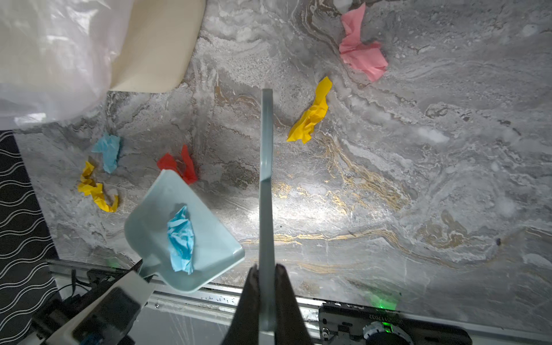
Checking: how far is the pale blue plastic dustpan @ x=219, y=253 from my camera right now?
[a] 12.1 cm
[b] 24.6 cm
b
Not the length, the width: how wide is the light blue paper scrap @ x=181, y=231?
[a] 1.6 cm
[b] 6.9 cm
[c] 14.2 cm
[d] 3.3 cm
d
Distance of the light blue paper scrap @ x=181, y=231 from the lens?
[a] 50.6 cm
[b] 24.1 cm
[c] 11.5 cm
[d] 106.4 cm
b
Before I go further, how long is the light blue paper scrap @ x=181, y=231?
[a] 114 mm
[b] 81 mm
b
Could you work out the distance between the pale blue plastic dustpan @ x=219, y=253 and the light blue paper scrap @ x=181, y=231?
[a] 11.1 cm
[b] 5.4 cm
b
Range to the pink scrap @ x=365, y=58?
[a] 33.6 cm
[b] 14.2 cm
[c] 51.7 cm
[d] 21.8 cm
d
